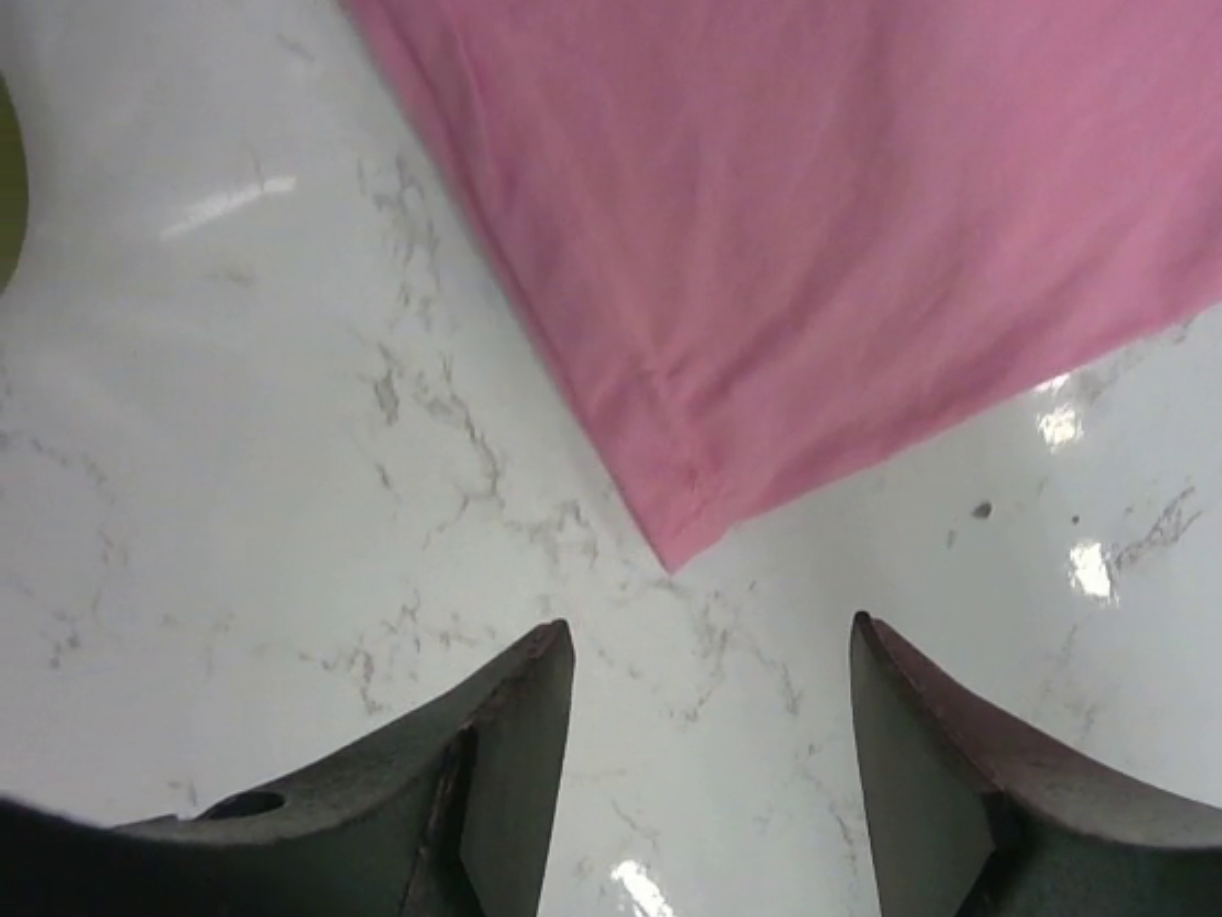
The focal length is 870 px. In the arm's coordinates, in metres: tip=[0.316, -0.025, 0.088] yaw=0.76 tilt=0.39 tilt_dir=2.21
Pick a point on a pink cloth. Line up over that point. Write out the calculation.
Pink cloth: at (794, 229)
Spot straight below the gripper: (693, 454)
Error right in the image ~ 0.023 m
Error up in the image ~ 0.055 m
Image right, in the arm's axes = (cos(yaw), sin(yaw)) = (cos(0.76), sin(0.76)) = (0.725, 0.689)
Image up, in the arm's axes = (-sin(yaw), cos(yaw)) = (-0.689, 0.725)
Move = error right * image right + error up * image up = 0.023 * (0.725, 0.689) + 0.055 * (-0.689, 0.725) = (-0.021, 0.056) m
Target = tip + move = (0.316, -0.025) + (-0.021, 0.056) = (0.295, 0.031) m
Length of the move = sqrt((-0.021)**2 + 0.056**2) = 0.060 m
Lined up before the move (within 0.02 m)? 0.060 >= 0.02, so no
